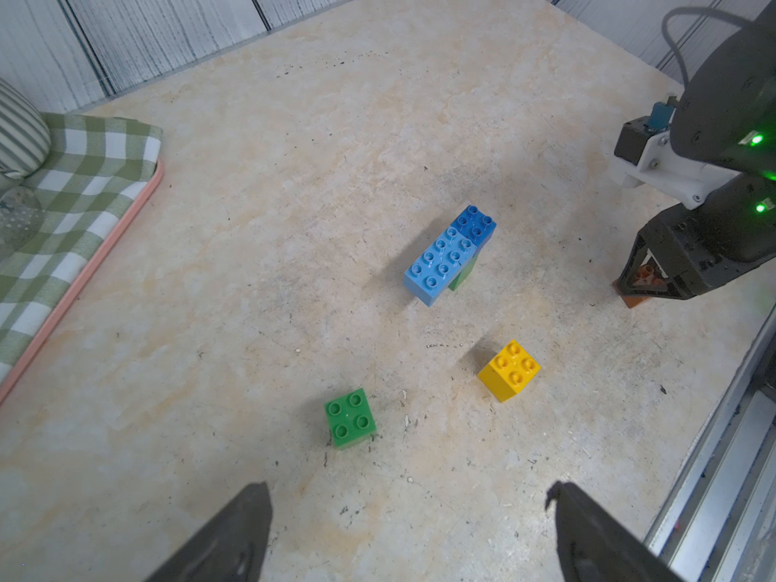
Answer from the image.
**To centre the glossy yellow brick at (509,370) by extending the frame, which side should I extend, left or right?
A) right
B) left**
A

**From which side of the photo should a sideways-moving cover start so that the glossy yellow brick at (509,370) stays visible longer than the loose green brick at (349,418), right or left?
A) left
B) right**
A

